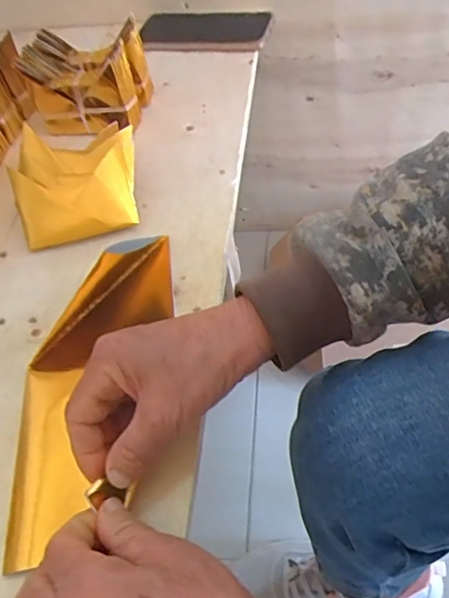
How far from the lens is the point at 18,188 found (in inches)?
18.64

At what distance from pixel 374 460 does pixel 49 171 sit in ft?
1.24

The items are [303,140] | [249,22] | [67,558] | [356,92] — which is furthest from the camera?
[303,140]

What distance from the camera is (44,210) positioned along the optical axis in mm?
472

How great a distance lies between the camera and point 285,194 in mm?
958

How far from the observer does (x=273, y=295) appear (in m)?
0.28

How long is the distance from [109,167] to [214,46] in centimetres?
27.4

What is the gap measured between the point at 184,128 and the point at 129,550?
0.42 m

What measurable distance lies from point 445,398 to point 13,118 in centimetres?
51.6

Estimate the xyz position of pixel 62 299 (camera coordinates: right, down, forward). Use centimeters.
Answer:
(-12.7, 0.1, 42.7)

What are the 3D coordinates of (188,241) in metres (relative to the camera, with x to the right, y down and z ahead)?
(-0.029, -0.047, 0.444)

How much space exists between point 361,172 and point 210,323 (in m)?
0.68

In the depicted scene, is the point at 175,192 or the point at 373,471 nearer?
the point at 373,471

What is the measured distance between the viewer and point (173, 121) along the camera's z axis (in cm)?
56.7

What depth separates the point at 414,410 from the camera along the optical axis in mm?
265

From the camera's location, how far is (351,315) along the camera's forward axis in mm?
269

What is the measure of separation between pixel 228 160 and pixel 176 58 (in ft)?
0.71

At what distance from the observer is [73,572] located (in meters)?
0.24

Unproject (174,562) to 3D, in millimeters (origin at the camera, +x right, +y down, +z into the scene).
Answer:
(-23, 122, 241)

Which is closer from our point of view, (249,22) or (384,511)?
(384,511)

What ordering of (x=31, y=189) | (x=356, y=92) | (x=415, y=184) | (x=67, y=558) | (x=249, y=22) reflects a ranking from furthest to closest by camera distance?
(x=356, y=92) → (x=249, y=22) → (x=31, y=189) → (x=415, y=184) → (x=67, y=558)

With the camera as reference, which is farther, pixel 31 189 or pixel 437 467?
pixel 31 189

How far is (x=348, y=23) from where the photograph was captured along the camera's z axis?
0.71m
